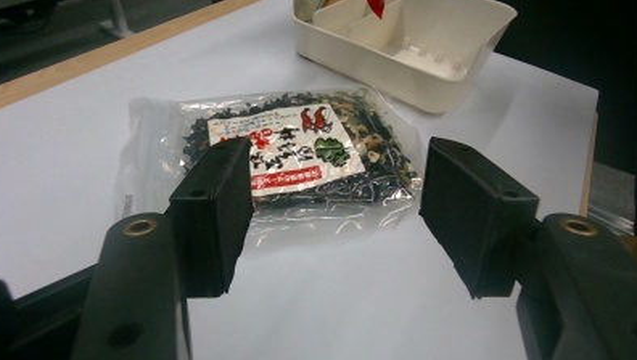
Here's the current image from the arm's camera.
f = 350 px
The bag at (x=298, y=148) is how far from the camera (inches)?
The depth is 11.9 in.
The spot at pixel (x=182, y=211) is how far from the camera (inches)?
The depth is 3.0 in.
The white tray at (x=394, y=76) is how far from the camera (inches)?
The depth is 15.1 in.
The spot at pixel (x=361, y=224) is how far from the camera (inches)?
The depth is 11.0 in.
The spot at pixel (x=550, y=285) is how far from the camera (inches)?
The depth is 2.5 in.
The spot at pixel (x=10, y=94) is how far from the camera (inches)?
The depth is 14.2 in.
